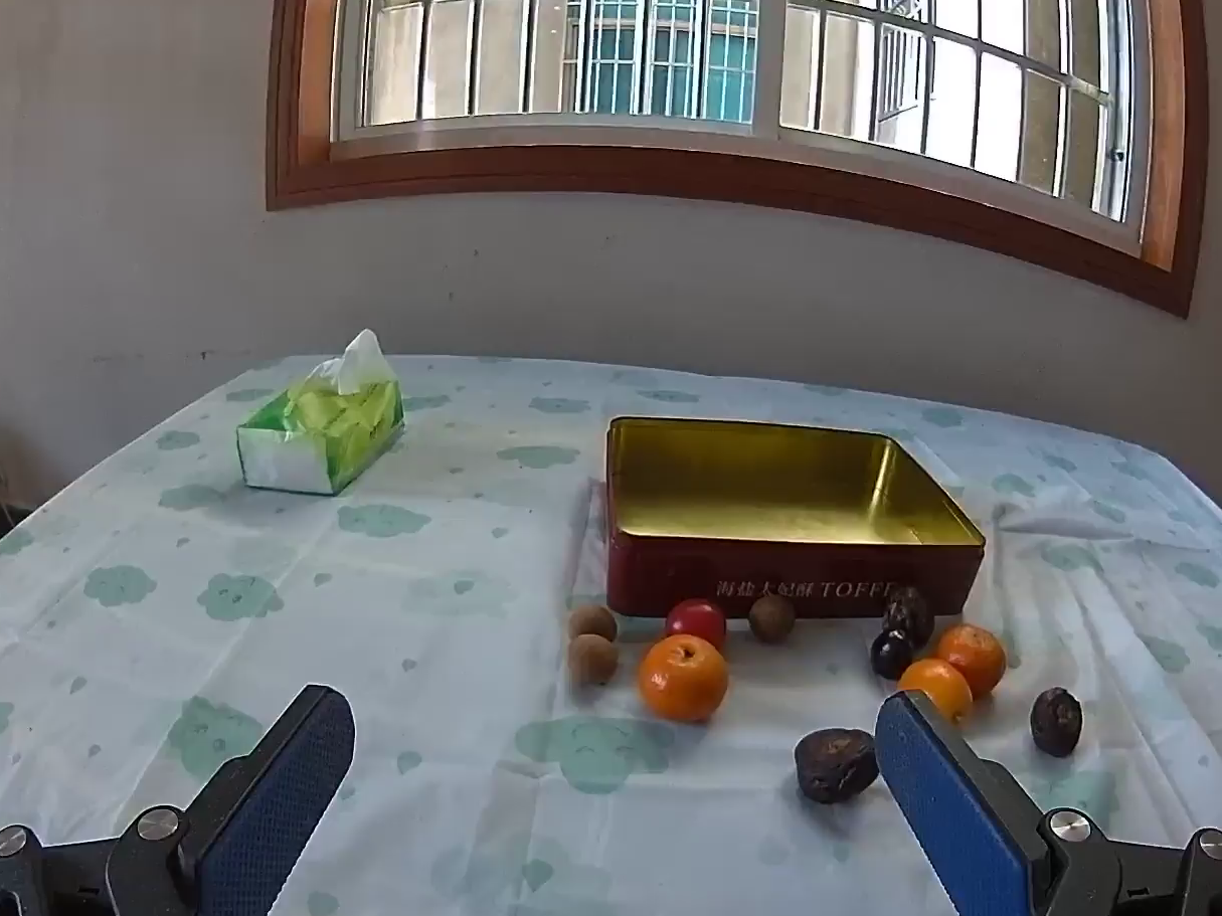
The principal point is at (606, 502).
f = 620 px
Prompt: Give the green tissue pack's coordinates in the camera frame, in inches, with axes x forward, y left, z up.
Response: [17.8, 8.5, 2.9]

